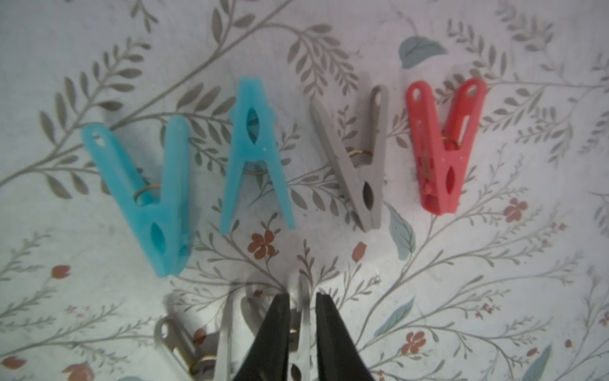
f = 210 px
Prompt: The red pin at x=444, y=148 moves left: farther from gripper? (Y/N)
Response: N

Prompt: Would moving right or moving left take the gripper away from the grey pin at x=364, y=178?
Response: Left

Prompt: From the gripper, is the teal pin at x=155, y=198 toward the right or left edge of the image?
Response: Left

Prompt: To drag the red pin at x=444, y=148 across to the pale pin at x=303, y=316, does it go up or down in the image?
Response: Down

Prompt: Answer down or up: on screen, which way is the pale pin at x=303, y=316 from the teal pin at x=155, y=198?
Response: Down

